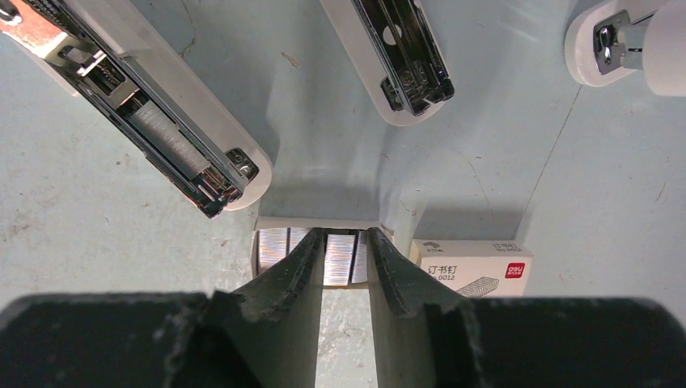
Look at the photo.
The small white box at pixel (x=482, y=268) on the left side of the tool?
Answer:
nope
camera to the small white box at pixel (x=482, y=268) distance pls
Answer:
15.7 cm
